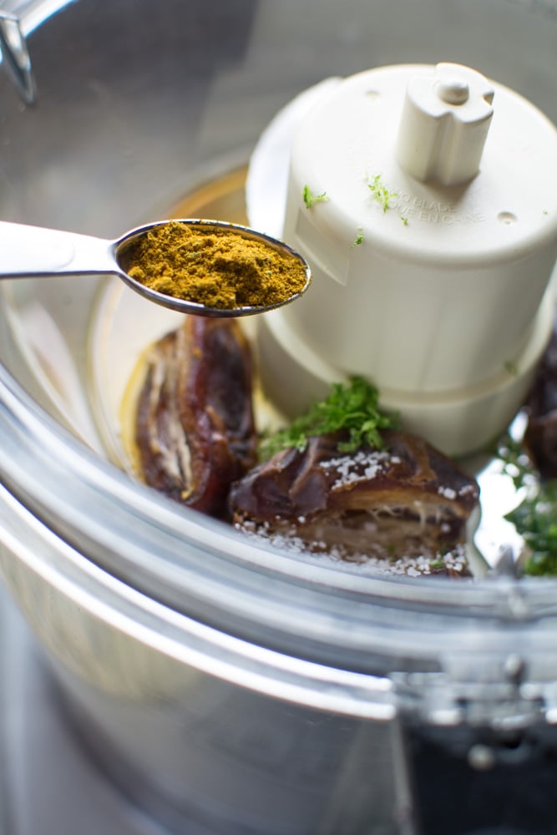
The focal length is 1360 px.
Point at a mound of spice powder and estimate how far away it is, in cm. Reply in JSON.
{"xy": [214, 265], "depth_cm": 22.0}
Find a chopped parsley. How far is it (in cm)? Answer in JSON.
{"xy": [335, 418], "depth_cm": 23.7}
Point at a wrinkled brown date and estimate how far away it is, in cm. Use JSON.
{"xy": [360, 498], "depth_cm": 23.1}
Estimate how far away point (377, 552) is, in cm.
23.4
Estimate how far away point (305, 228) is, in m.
0.230
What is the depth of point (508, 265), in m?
0.222
